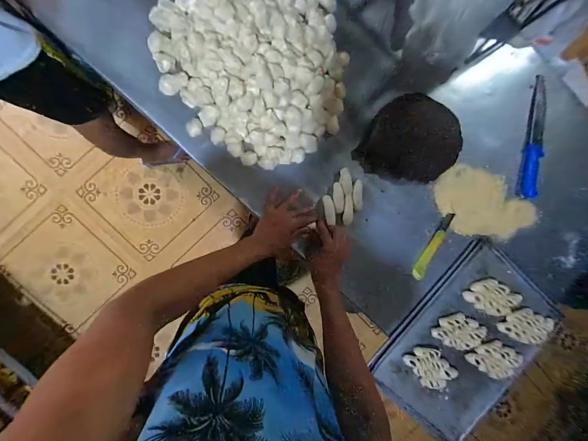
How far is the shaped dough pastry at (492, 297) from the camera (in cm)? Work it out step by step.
Edges: (470, 284), (512, 311)
Physical size: about 12.2 cm
Size in pixels = sqrt((512 - 470)^2 + (311 - 284)^2) = 50 px
Focal length: about 260 px
Distance from the camera = focal length * physical size / size in pixels = 260 * 12.2 / 50 = 63.4 cm
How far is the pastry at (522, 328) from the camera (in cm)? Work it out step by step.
Edges: (505, 317), (549, 336)
Physical size: about 12.1 cm
Size in pixels = sqrt((549 - 505)^2 + (336 - 317)^2) = 48 px
Distance from the camera = focal length * physical size / size in pixels = 260 * 12.1 / 48 = 65.5 cm
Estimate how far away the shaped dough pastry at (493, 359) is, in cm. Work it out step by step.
Edges: (476, 346), (516, 372)
Physical size: about 11.9 cm
Size in pixels = sqrt((516 - 476)^2 + (372 - 346)^2) = 48 px
Distance from the camera = focal length * physical size / size in pixels = 260 * 11.9 / 48 = 64.5 cm
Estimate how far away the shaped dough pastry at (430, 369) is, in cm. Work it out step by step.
Edges: (412, 348), (446, 387)
Physical size: about 12.5 cm
Size in pixels = sqrt((446 - 412)^2 + (387 - 348)^2) = 52 px
Distance from the camera = focal length * physical size / size in pixels = 260 * 12.5 / 52 = 62.5 cm
